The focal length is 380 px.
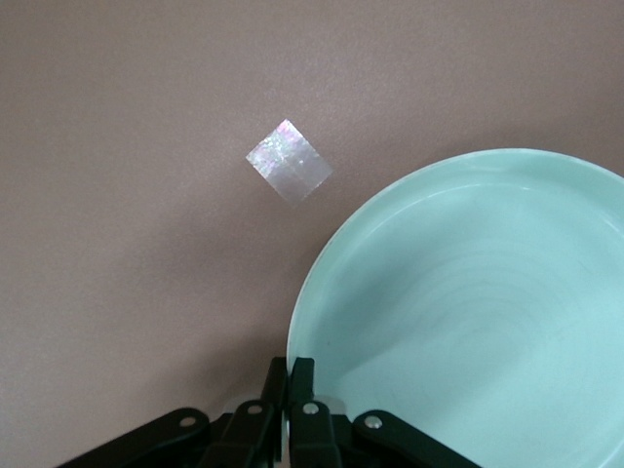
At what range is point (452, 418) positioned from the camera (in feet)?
0.546

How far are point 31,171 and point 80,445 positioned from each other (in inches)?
4.88

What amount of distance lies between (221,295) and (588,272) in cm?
15.7

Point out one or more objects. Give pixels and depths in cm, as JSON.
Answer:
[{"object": "green plate", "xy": [468, 312], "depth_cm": 16.4}]

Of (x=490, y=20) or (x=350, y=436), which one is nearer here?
(x=350, y=436)

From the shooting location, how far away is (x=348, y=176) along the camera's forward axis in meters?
0.156

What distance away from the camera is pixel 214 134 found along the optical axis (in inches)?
6.05

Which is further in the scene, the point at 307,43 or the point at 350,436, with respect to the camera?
the point at 307,43

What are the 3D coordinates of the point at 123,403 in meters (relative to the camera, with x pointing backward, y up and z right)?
(-0.169, -0.074, -0.086)

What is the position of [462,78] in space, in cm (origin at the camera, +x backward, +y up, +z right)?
(-15.2, 6.5, 6.0)

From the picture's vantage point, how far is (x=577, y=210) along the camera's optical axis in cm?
15.4

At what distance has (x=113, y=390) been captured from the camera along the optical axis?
0.551 feet

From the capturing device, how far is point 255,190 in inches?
6.17

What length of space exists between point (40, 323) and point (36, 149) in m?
0.074

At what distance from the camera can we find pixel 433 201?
15.5 centimetres

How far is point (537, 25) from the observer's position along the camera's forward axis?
14.9 cm

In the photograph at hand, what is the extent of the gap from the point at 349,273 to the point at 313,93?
75 millimetres
